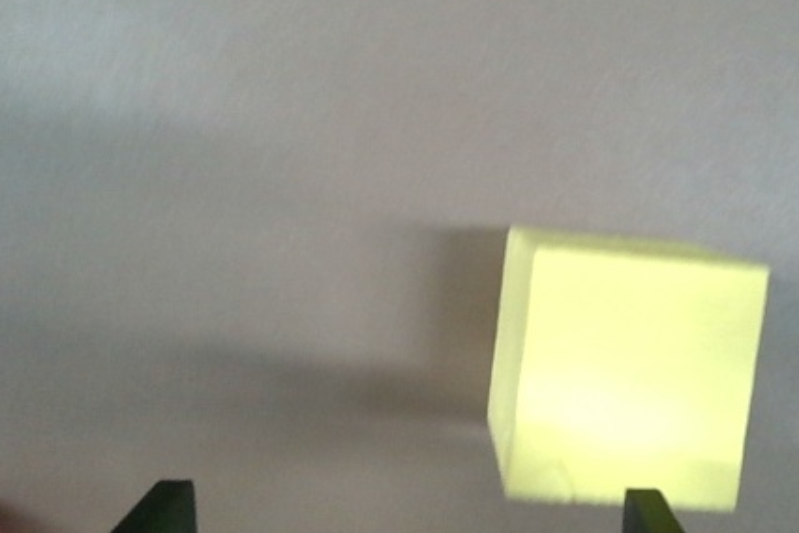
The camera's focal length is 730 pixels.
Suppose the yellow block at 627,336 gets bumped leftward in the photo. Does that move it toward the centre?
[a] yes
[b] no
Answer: a
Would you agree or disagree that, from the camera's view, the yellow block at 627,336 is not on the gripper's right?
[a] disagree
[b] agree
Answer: a
